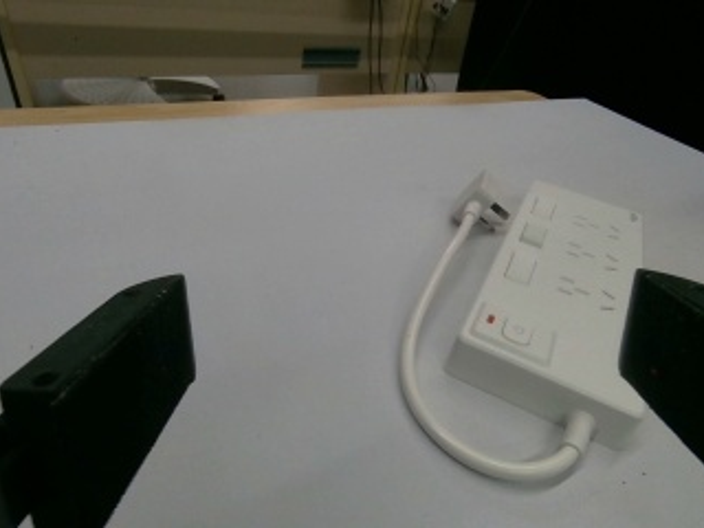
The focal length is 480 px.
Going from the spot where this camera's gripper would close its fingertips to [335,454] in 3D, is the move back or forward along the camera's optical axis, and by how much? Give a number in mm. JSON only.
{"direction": "forward", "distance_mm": 81}

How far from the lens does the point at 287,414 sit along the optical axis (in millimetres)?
206

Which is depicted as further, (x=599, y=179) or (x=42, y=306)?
(x=599, y=179)

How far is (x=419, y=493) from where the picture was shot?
186mm

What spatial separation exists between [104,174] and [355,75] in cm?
162.0

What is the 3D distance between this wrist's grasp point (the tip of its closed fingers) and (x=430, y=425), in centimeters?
11.4

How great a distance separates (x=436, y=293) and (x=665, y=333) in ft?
0.661

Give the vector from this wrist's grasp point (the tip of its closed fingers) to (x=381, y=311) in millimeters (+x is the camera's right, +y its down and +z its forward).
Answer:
(6, 19, 154)

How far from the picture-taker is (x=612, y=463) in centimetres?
20.8

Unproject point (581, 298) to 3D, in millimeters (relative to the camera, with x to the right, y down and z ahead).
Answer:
(127, 19, 262)

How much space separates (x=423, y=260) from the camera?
0.313 m

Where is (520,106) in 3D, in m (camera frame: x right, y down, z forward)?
(0.221, -0.207, 0.624)

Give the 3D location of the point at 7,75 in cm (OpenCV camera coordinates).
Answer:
(-87.0, -47.5, 120.5)

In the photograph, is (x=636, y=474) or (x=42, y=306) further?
(x=42, y=306)

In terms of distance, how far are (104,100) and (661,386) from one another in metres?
1.993

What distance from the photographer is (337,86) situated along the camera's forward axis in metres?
1.965

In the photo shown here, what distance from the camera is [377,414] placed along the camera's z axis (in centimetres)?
21.2

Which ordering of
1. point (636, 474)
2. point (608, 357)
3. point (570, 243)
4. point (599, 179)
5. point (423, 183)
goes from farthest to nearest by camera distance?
point (599, 179) → point (423, 183) → point (570, 243) → point (608, 357) → point (636, 474)

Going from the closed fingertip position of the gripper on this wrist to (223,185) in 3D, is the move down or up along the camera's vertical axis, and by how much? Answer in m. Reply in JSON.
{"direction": "up", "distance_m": 0.065}

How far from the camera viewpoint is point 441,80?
1837 millimetres

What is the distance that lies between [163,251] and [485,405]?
198 millimetres

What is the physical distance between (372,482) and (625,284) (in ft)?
0.635

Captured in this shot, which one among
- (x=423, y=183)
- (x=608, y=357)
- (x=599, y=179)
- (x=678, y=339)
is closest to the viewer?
(x=678, y=339)

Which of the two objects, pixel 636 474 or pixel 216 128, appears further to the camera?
pixel 216 128

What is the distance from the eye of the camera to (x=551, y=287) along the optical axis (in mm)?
266

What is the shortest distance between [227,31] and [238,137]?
1.155 meters

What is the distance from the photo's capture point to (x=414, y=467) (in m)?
0.194
